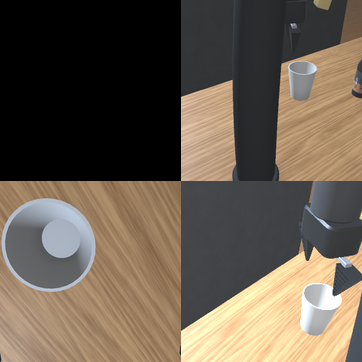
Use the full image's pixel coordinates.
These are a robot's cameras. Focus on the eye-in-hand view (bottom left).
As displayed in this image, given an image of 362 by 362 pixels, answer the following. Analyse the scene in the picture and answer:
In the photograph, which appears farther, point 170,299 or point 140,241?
point 170,299

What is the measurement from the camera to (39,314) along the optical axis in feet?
0.92

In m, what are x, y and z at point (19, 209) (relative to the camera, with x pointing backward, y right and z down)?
(-0.160, -0.057, -0.050)

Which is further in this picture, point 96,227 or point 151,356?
point 151,356

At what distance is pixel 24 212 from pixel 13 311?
0.16 metres

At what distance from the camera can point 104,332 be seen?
0.29m

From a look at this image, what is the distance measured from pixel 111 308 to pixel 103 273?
0.05 m

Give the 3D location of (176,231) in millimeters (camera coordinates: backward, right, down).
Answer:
(-258, 111, -52)

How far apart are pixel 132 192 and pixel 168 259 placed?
100mm

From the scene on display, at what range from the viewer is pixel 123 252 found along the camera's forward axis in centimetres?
26.3

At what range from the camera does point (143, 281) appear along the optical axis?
0.27 meters

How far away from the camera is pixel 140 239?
26.0cm

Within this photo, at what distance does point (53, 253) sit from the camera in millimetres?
257

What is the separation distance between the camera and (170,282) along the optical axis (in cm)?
27.5

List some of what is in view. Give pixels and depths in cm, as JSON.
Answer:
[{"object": "cup", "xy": [48, 244], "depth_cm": 25.4}]

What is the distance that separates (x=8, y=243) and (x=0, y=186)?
0.364 ft

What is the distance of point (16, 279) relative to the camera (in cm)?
26.9
